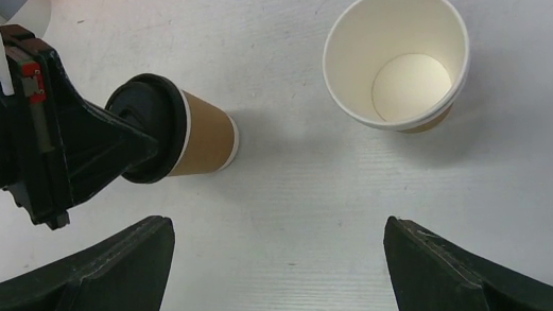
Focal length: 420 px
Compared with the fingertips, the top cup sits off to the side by 9.4 cm to the right.
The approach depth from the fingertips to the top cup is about 18.7 cm.
